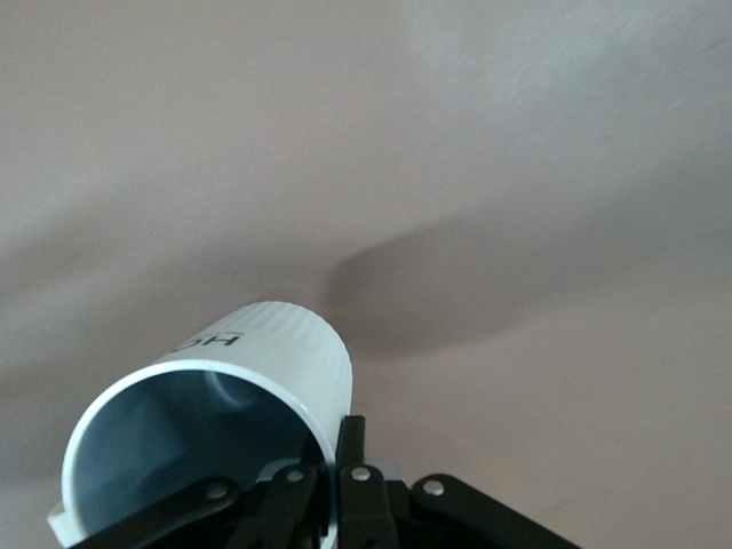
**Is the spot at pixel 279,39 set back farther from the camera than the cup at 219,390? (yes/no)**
yes

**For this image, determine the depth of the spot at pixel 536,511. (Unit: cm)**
32.8 cm

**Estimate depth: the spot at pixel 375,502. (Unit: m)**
0.103 m

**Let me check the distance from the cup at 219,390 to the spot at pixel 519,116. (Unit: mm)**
234 mm

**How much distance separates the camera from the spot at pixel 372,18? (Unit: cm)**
26.7 cm

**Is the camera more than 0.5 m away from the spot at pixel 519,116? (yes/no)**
no

